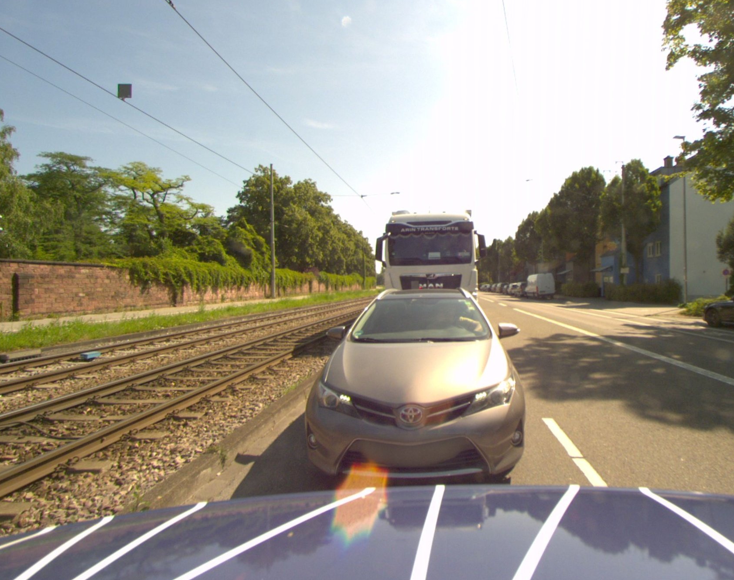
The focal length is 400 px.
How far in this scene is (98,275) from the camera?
63.0 feet

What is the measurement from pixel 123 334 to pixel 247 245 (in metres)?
20.6

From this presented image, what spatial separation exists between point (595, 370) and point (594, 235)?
35.0m

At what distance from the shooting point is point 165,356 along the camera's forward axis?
10.0 meters

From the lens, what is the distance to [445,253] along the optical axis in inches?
396

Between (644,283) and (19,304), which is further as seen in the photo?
(644,283)

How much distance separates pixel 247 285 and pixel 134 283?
421 inches

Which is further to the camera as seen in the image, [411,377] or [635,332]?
[635,332]

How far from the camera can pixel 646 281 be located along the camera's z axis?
30.7 metres

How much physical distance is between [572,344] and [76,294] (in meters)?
18.7

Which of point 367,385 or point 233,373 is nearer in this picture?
point 367,385

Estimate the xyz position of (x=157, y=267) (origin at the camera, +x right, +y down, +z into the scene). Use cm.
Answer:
(-1002, -112, 2209)

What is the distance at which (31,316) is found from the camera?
16.4 m

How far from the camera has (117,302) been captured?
20118 mm

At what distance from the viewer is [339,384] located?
324 centimetres

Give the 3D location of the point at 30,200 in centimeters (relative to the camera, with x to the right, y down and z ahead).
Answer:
(-2230, -613, 3202)

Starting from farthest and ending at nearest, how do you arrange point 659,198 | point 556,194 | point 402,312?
point 556,194
point 659,198
point 402,312

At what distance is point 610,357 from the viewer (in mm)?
7467

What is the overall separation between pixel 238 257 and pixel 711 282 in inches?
1441

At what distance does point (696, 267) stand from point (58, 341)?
36208 mm

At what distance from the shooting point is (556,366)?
23.0ft

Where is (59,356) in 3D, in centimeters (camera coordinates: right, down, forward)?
(-662, 148, 1032)

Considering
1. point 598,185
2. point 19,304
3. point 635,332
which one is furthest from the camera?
point 598,185
